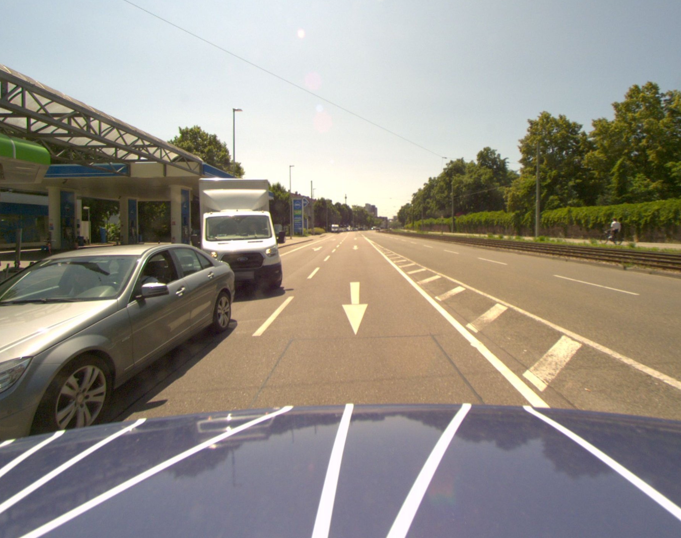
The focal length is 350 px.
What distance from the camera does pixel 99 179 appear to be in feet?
69.4

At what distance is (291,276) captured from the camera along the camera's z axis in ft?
41.9

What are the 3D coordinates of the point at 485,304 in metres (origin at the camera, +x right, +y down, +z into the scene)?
(3.00, 0.72, 7.17)

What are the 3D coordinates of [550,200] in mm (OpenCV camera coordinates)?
(23193, -7586, 36883)

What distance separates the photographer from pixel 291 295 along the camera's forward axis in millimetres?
8970

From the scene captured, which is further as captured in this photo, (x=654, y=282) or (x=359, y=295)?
(x=654, y=282)

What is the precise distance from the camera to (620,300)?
24.3 feet

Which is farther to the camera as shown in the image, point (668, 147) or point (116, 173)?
point (668, 147)

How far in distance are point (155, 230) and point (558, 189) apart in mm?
55988

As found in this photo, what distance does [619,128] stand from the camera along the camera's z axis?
33.2 metres

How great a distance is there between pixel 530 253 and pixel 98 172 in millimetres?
26046

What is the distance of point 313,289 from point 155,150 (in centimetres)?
1502

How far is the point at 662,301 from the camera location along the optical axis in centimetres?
732

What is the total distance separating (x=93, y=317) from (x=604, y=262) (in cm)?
1743

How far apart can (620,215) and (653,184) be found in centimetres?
864

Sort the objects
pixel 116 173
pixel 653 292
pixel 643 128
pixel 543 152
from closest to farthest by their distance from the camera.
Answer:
pixel 653 292 < pixel 116 173 < pixel 643 128 < pixel 543 152

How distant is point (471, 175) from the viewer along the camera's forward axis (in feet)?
217

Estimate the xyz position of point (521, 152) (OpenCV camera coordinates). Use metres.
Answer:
(24.29, -15.62, 44.30)

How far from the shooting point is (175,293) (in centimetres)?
451

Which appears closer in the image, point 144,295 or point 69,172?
point 144,295

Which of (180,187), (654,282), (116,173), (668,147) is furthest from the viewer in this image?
(668,147)

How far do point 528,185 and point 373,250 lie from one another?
25868mm

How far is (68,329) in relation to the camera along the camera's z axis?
3062 mm
